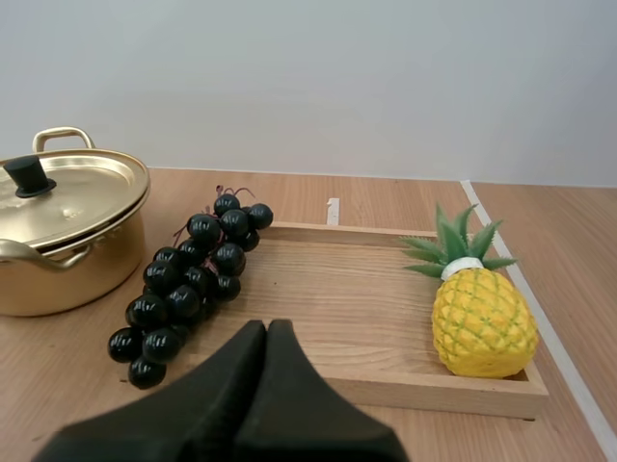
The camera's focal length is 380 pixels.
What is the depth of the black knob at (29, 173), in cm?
27.8
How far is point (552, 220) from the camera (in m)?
0.40
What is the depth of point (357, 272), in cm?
31.8
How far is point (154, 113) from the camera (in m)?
0.46
